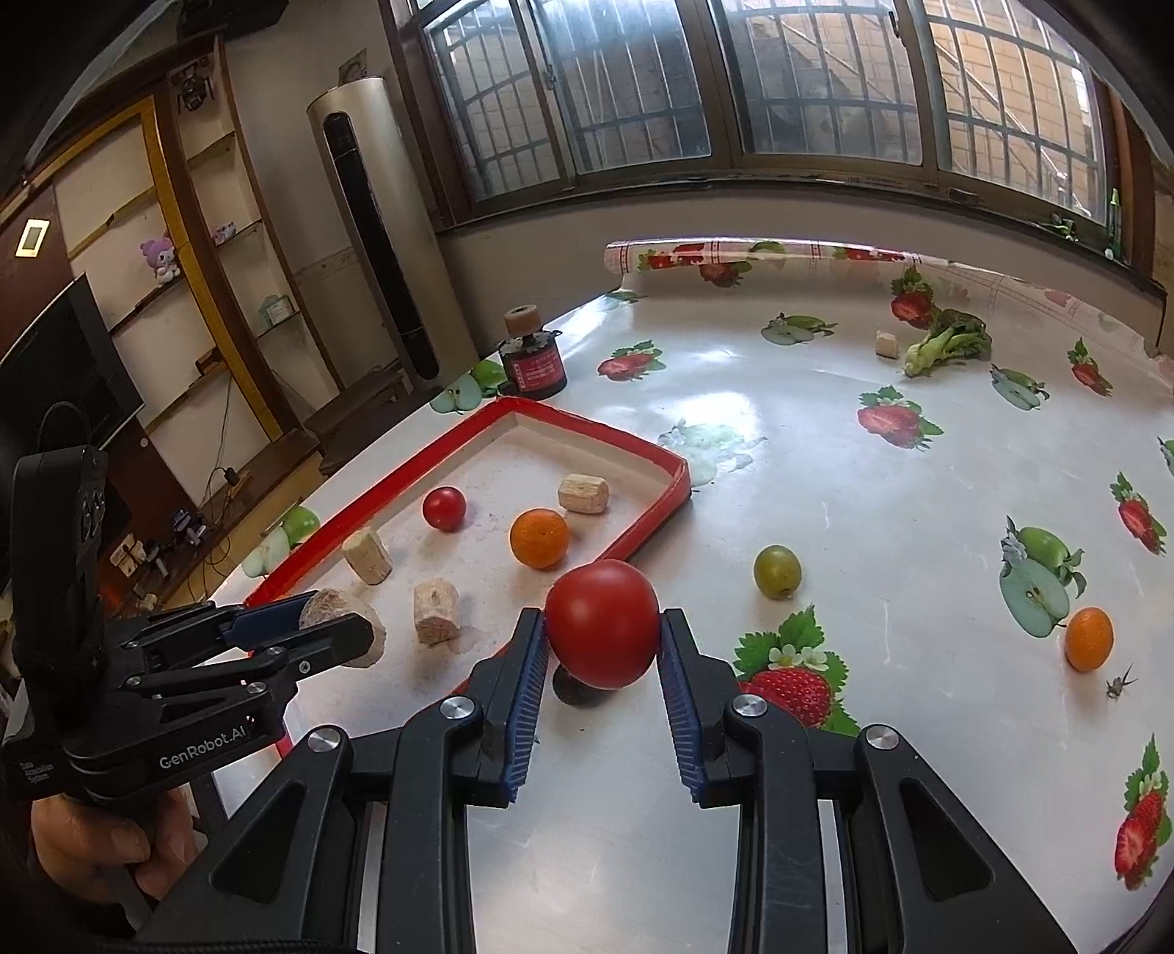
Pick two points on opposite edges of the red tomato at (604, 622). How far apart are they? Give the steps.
Real size ≈ 3.5 cm
Opposite edges: (585, 565), (625, 686)
Size in the image = √((625 - 585)² + (686 - 565)²) = 127 px
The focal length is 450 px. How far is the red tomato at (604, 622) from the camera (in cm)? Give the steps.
Depth = focal length · real size / size in the image = 450 · 3.5 / 127 = 12.4 cm
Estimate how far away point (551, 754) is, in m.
0.190
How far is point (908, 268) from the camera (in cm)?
40.2
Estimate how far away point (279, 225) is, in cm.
136.0
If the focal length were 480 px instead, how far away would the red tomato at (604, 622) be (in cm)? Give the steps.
Depth = focal length · real size / size in the image = 480 · 3.5 / 127 = 13.2 cm
